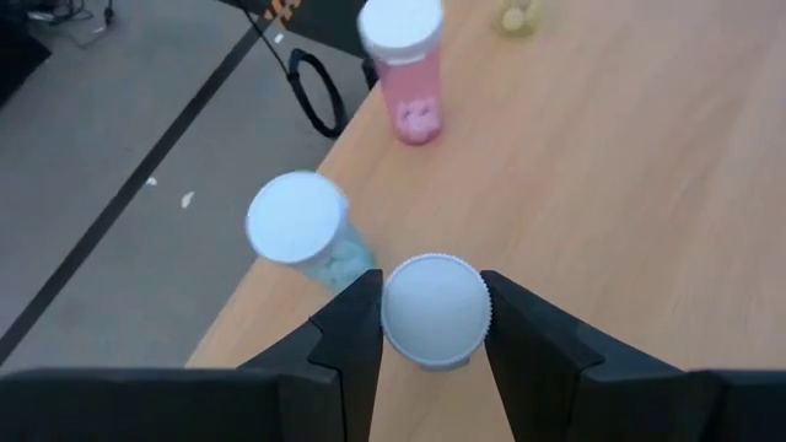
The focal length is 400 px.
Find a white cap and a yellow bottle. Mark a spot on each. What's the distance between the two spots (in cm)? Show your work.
White cap: pixel (435, 294), depth ≈ 9.1 cm
Yellow bottle: pixel (517, 19), depth ≈ 18.5 cm
Difference across the image ≈ 12.2 cm
Depth difference = 18.5 - 9.1 = 9.4 cm
Total distance = √(difference across the image² + depth difference²) = √(12.2² + 9.4²) = 15.4 cm
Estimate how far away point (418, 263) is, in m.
0.094
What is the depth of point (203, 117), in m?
1.434
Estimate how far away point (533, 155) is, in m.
0.168
